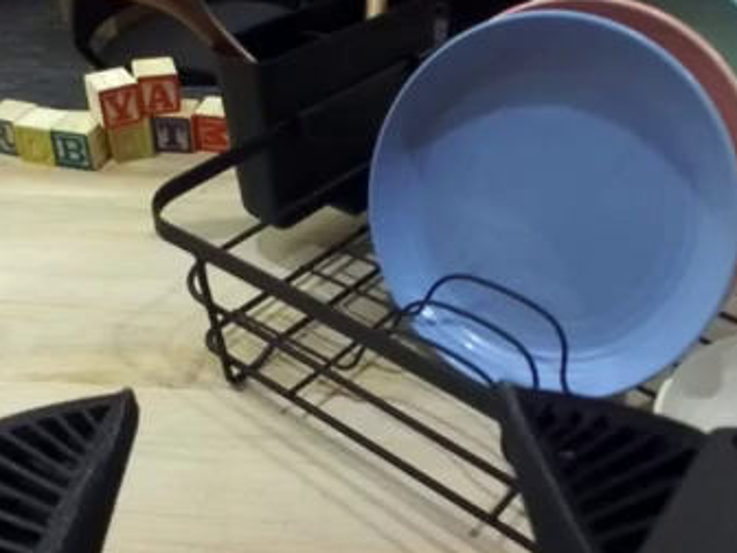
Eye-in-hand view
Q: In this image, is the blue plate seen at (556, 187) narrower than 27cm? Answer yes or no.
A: yes
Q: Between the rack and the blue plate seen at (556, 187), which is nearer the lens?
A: The blue plate is closest.
